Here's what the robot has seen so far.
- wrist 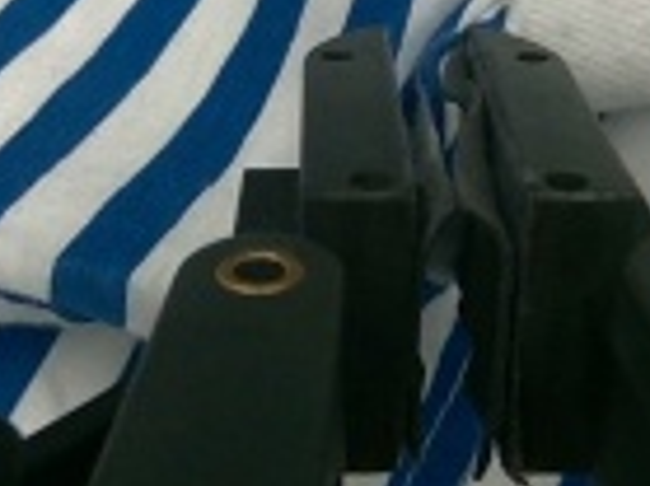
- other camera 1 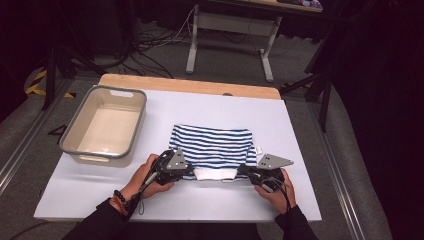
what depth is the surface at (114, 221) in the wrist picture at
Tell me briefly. 11.9 centimeters from the camera.
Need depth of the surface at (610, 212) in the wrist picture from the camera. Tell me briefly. The surface at (610, 212) in the wrist picture sits about 7.7 centimeters away.
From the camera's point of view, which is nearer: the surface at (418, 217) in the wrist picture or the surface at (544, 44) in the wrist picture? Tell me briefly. The surface at (418, 217) in the wrist picture is nearer.
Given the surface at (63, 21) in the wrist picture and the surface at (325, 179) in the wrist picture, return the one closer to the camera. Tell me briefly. The nearer one is the surface at (325, 179) in the wrist picture.
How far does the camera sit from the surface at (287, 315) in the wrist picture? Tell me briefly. About 7.1 centimeters.
